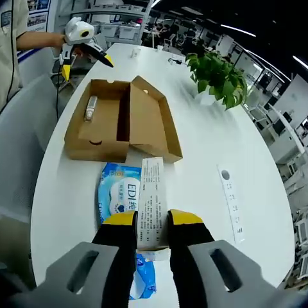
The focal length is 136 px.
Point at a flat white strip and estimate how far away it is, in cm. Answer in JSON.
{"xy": [231, 202], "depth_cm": 37.7}
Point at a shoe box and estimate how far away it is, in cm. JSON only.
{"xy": [115, 118], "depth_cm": 44.2}
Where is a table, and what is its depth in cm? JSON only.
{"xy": [203, 154], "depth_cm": 46.5}
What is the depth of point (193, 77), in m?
0.627
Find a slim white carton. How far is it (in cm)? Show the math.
Position in the image: (152, 200)
Edge pixels: (138, 203), (167, 203)
Size in pixels = 167 − 138 = 29 px
Real size ≈ 2.7 cm
Distance = focal length × real size / size in pixels = 136 × 2.7 / 29 = 12.7 cm
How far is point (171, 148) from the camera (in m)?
0.409
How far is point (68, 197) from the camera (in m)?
0.264
